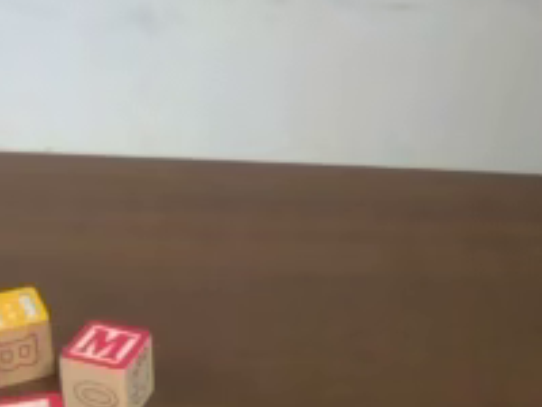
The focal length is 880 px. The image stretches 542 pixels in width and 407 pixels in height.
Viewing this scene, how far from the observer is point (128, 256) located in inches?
19.89

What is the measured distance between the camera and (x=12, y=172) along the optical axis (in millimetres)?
606

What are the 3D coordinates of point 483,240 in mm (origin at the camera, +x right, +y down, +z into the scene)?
(131, 23, 540)

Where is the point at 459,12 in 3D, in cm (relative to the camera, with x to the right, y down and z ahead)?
(12.3, -12.4, 58.5)

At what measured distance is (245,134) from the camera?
62.8 cm

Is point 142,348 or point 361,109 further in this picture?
point 361,109

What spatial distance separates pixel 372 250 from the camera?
0.523 metres

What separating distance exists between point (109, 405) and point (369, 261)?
0.653 ft

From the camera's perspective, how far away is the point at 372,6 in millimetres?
585

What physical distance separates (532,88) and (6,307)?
387 mm

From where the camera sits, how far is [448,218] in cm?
56.6

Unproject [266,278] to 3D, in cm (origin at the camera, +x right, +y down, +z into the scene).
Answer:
(-0.2, 4.2, 48.9)

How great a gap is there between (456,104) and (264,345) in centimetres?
26.5

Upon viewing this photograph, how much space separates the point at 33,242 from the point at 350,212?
19.8 centimetres

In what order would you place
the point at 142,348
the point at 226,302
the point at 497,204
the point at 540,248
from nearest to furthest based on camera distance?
the point at 142,348 < the point at 226,302 < the point at 540,248 < the point at 497,204

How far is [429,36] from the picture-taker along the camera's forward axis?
0.593 meters

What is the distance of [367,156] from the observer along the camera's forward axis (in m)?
0.633

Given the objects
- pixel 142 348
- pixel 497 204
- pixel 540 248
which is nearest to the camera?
pixel 142 348

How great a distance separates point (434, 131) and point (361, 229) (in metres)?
0.116

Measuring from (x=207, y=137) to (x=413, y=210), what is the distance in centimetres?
15.6

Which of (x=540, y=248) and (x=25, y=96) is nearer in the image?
(x=540, y=248)

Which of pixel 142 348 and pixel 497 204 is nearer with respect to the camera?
pixel 142 348

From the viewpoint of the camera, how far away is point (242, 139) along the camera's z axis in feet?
2.066
